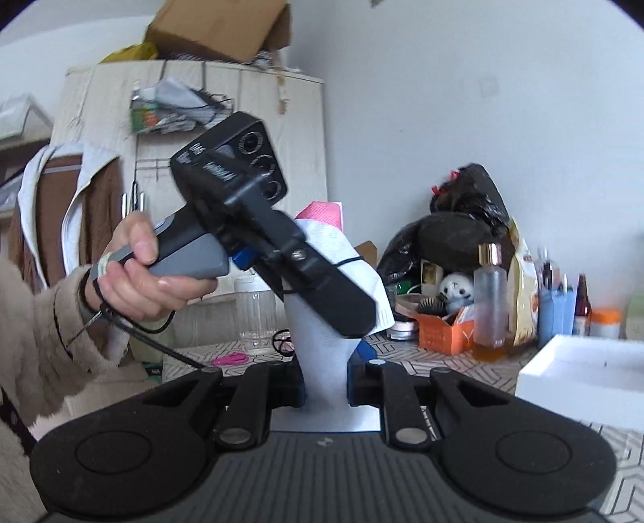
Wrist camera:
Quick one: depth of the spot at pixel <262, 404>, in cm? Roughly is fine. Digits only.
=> 7
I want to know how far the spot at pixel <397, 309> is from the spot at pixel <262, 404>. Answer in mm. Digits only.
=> 533
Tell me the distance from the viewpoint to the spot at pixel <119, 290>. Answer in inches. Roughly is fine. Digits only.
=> 7
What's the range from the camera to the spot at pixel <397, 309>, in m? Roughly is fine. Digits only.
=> 0.58
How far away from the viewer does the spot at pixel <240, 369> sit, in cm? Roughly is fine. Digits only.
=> 48
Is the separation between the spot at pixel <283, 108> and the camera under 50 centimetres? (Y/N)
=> N
